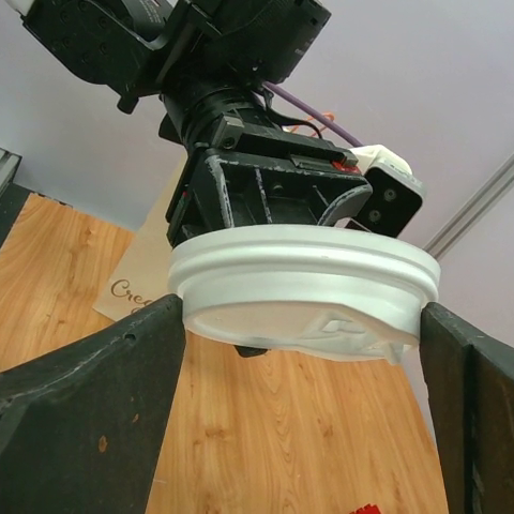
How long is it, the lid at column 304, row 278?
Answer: ~7.3 centimeters
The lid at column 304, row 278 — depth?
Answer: ~11.4 centimeters
